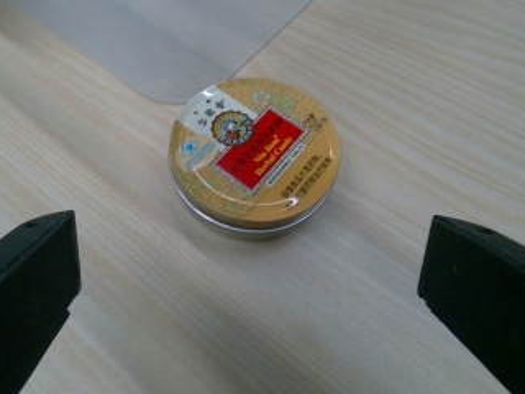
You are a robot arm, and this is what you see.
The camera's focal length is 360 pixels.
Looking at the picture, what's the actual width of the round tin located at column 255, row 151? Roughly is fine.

7 cm

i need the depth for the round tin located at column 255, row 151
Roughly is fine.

14 cm

